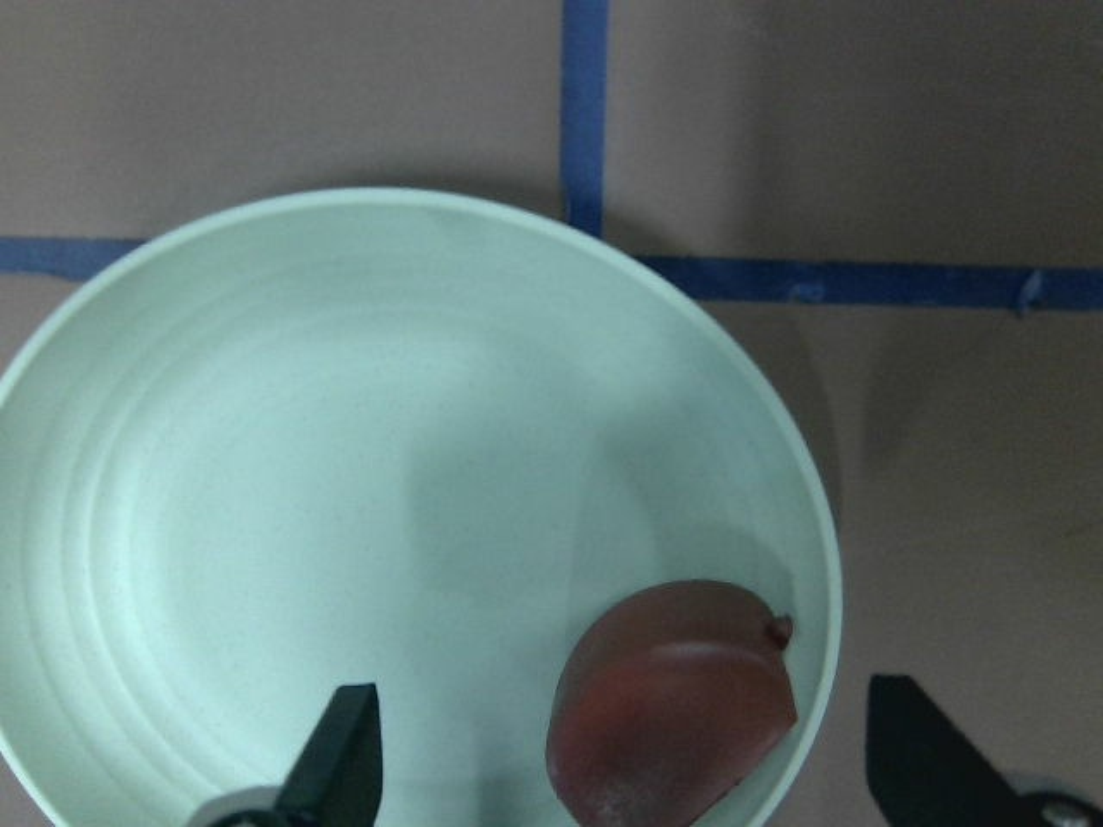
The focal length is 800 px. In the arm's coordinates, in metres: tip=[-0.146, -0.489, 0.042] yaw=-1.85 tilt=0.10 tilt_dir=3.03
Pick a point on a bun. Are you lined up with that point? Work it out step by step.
Bun: pixel (676, 703)
Going straight down, the gripper lands at: (612, 665)
Offset right in the image ≈ 0.013 m
Offset up in the image ≈ -0.006 m
Image right, in the arm's axes = (cos(yaw), sin(yaw)) = (cos(-1.85), sin(-1.85)) = (-0.276, -0.961)
Image up, in the arm's axes = (-sin(yaw), cos(yaw)) = (0.961, -0.276)
Move = offset right × image right + offset up × image up = 0.013 × (-0.276, -0.961) + (-0.006) × (0.961, -0.276) = (-0.009, -0.011) m
Goal = tip + move = (-0.146, -0.489) + (-0.009, -0.011) = (-0.155, -0.500) m
Distance to move = √((-0.009)² + (-0.011)²) = 0.014 m
Lined up (within 0.02 m)? 0.014 < 0.02, so yes
